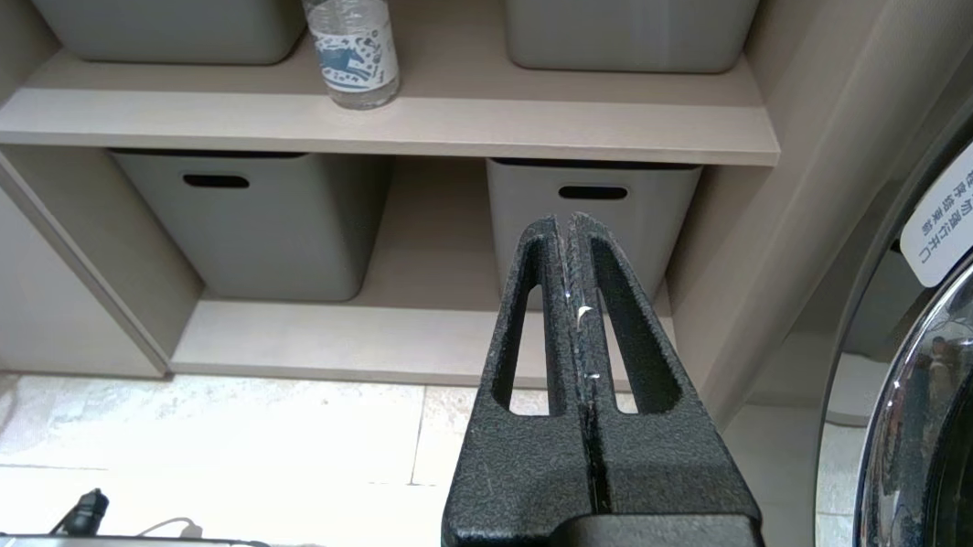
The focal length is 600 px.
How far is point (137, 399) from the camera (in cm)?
84.9
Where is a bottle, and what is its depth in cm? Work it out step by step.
Position in the image: (372, 67)
Opposite edges: (308, 19), (387, 6)
Apparent size = √((387 - 308)² + (19 - 6)²) = 80 px
Actual size ≈ 6.7 cm
Distance from the camera = focal length · actual size / apparent size = 600 · 6.7 / 80 = 50.2 cm
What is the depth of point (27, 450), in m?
0.802
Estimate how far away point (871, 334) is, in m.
0.380
